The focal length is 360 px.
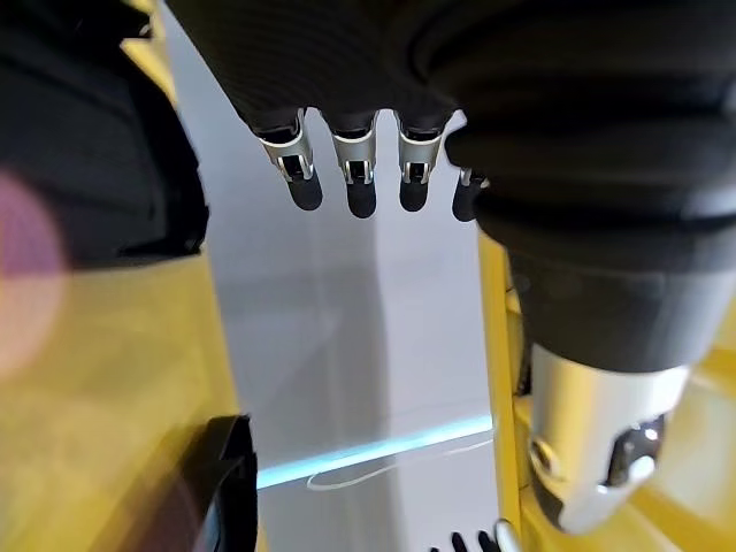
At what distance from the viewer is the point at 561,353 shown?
68 millimetres

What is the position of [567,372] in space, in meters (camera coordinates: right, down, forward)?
(0.036, 0.014, 0.068)

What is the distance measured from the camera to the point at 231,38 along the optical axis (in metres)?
0.069

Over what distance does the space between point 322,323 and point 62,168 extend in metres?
0.593

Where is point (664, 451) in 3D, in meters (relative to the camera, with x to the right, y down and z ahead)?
(0.145, 0.078, 0.181)

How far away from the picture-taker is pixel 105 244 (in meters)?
0.173

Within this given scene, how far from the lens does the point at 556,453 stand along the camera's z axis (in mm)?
76

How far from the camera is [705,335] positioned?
58mm

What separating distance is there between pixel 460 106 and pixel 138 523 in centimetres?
21.5

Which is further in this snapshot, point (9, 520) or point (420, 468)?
point (420, 468)

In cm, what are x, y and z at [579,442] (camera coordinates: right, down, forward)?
(4.1, 2.9, 7.2)

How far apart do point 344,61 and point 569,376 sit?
0.241 feet

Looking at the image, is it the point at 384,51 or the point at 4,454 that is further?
the point at 4,454

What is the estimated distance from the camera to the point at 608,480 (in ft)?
0.243

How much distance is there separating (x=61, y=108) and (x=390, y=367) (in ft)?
2.273

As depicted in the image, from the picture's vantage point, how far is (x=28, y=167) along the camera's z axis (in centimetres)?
14.2

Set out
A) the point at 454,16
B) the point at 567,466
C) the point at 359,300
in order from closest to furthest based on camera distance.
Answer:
the point at 454,16 < the point at 567,466 < the point at 359,300

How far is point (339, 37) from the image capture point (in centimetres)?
6.3

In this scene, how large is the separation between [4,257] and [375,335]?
0.650 m

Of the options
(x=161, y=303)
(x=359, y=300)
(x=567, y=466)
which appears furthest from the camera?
(x=359, y=300)

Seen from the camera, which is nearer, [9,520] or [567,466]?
[567,466]

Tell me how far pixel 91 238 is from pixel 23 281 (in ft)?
0.111

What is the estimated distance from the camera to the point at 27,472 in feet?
0.447
